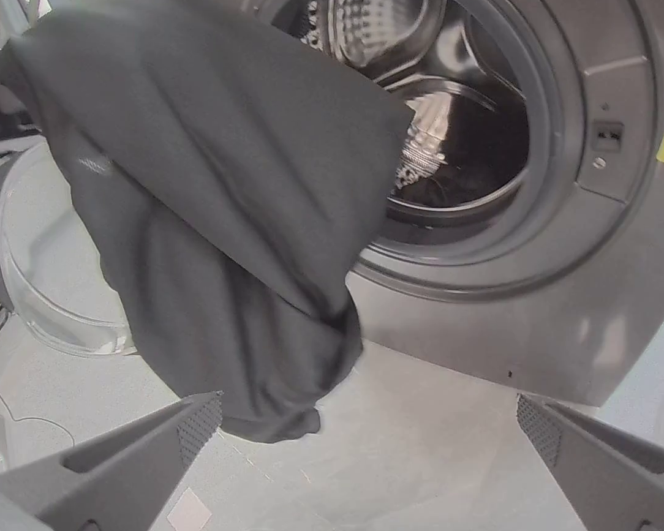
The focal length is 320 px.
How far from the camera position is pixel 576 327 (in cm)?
29.9

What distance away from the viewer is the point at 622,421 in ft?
1.21

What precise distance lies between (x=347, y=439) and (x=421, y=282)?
1.136 ft

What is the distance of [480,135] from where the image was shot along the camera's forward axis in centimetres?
51.0

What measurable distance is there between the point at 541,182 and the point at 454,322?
26.1 centimetres

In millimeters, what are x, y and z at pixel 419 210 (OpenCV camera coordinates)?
(119, -75, 419)

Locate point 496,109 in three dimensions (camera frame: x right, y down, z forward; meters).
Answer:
(0.274, -0.260, 0.453)

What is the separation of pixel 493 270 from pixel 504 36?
23.6 centimetres

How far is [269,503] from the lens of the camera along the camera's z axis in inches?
20.36

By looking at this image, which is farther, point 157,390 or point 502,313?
point 157,390

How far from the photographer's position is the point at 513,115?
1.454ft

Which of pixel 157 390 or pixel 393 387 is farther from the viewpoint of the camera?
pixel 157 390

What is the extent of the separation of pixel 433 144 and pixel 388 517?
2.224ft

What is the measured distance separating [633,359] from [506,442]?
253 mm

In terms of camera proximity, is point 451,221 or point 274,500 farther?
point 274,500

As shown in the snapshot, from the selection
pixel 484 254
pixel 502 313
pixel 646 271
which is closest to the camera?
pixel 646 271

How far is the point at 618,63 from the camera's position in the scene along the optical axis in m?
0.12

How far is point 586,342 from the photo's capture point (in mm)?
304

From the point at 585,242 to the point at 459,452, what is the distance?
1.345 feet

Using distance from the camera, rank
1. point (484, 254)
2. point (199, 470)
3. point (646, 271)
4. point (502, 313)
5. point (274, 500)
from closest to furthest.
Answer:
point (646, 271) → point (484, 254) → point (502, 313) → point (274, 500) → point (199, 470)

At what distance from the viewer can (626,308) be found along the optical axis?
0.785 ft

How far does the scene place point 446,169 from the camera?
541mm

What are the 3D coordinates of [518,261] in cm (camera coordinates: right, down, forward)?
(18.8, -0.2, 29.0)
